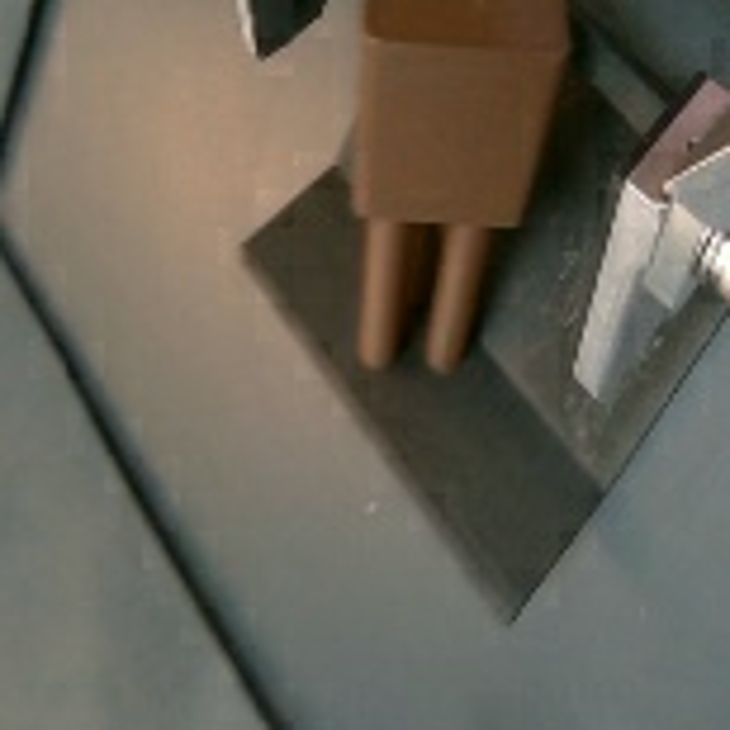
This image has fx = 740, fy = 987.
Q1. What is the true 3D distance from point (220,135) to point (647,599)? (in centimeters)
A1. Straight line: 19.7 cm.

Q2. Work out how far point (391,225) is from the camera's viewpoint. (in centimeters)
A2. Its depth is about 17.7 cm.

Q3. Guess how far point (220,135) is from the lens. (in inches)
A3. I'd estimate 11.4 in.

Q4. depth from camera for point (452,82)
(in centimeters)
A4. Roughly 13.9 cm from the viewpoint.

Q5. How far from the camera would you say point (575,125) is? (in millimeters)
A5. I'd estimate 203 mm.

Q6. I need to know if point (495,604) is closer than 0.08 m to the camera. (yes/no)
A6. no

